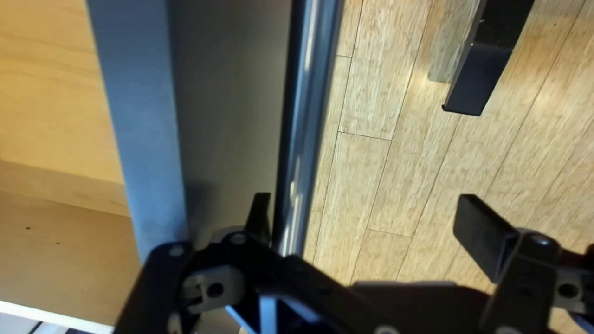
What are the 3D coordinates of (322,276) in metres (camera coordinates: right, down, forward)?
(0.006, 0.028, 0.090)

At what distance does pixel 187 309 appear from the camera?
0.104 meters

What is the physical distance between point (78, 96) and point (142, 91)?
0.625ft

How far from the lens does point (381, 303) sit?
3.37 inches

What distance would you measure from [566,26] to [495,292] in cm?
81.6

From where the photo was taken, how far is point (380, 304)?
0.085 metres

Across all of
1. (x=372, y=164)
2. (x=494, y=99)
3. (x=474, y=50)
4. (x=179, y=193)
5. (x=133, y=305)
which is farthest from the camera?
(x=372, y=164)

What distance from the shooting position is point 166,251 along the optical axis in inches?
4.17

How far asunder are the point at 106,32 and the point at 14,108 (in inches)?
9.38

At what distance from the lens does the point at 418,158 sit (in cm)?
85.9

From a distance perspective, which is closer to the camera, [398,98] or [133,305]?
[133,305]

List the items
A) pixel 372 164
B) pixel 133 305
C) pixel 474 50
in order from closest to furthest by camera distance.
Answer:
pixel 133 305 < pixel 474 50 < pixel 372 164

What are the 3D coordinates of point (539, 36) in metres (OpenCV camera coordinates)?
(0.482, -0.266, 0.684)

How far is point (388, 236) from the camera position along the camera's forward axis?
100.1 cm

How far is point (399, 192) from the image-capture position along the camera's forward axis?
0.918 m

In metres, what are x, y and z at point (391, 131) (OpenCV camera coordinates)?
(0.227, -0.092, 0.832)

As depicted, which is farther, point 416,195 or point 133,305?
point 416,195

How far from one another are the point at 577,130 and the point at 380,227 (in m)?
0.516

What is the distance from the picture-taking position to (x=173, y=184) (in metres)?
0.108

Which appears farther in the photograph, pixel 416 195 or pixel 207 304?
pixel 416 195

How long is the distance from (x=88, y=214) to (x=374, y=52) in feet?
2.116

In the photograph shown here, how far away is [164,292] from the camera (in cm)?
9.0
